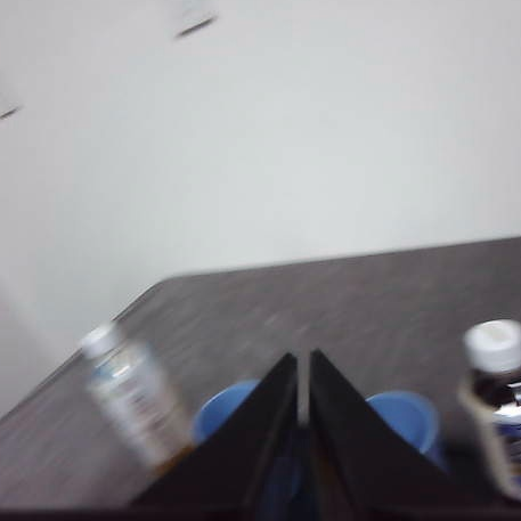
How far is the dark bottle near (518,418) in front of your fingers, counting only the gripper's forward direction? (Unit: inches)
~5 inches.
What left/right and up/down correction puts the dark bottle near (518,418) dead ahead of the jaws? (Unit: inches)
Right: 5 inches, down: 5 inches.
